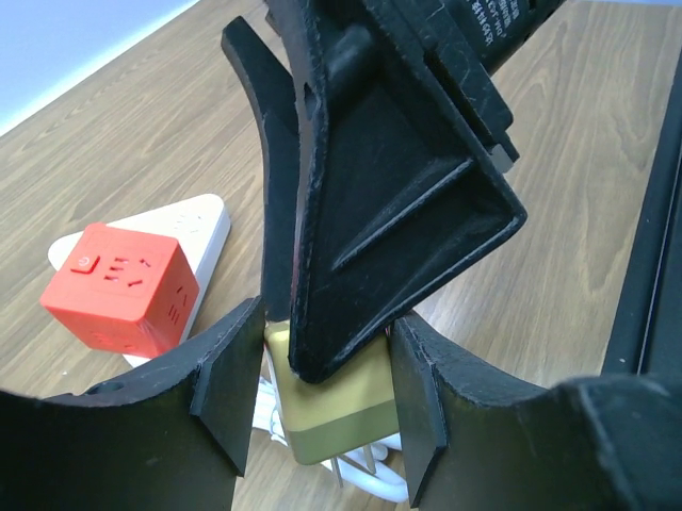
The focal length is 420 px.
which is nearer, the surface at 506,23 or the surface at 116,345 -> the surface at 506,23
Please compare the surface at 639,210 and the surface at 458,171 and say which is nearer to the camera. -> the surface at 458,171
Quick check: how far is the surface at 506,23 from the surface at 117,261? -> 8.9 inches
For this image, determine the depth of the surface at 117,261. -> 9.5 inches
